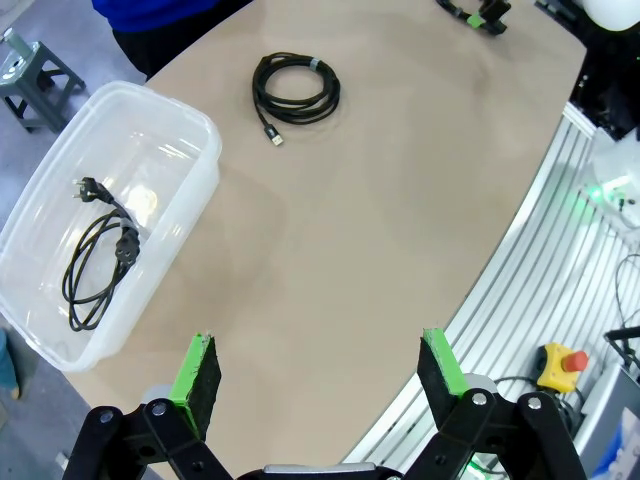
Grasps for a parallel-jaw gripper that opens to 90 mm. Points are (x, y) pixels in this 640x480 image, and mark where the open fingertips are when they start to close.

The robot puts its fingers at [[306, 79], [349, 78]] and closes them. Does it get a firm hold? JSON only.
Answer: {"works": true}

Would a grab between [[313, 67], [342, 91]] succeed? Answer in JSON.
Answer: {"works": false, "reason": "finger_hits_object"}

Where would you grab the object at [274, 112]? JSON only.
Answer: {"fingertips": [[244, 103], [275, 90]]}

